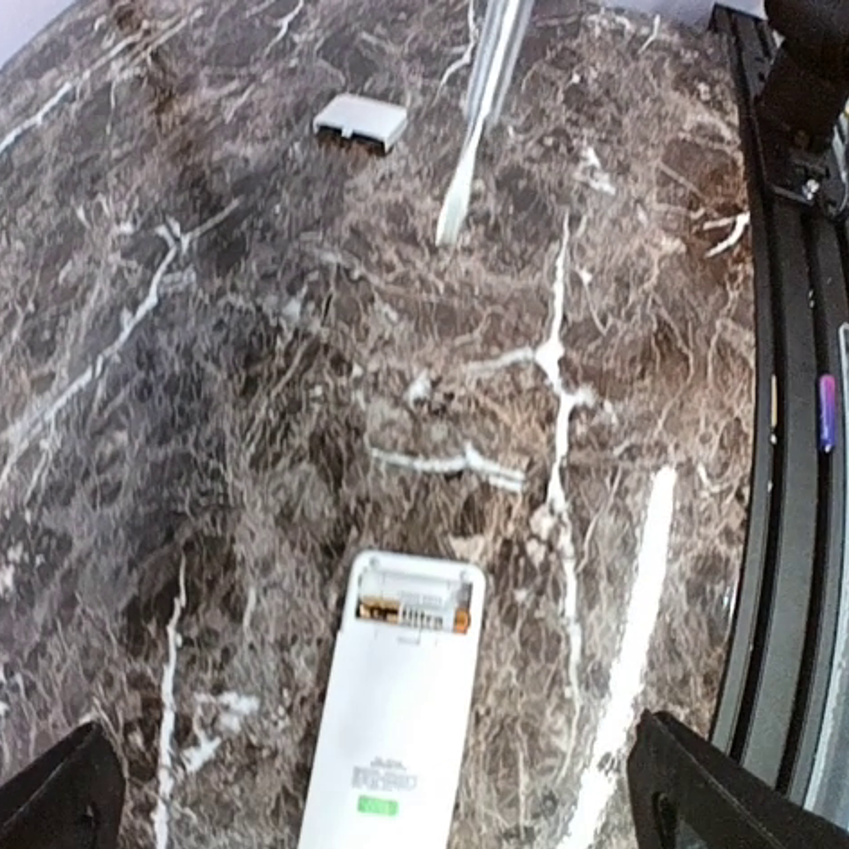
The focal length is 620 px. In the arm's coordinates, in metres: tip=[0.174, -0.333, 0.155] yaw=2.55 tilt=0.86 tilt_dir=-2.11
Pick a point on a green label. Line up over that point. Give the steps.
Green label: pixel (367, 804)
Where the gripper would land: (396, 730)
Error right in the picture ≈ -0.012 m
Error up in the picture ≈ -0.029 m
Picture right, in the arm's axes = (cos(yaw), sin(yaw)) = (cos(2.55), sin(2.55)) = (-0.830, 0.558)
Picture up, in the arm's axes = (-sin(yaw), cos(yaw)) = (-0.558, -0.830)
Move = error right * picture right + error up * picture up = -0.012 * (-0.830, 0.558) + (-0.029) * (-0.558, -0.830) = (0.026, 0.017) m
Target = tip + move = (0.174, -0.333) + (0.026, 0.017) = (0.200, -0.316) m
Length of the move = sqrt(0.026^2 + 0.017^2) = 0.031 m
Lined up to begin with (within 0.02 m)? 0.031 >= 0.02, so no
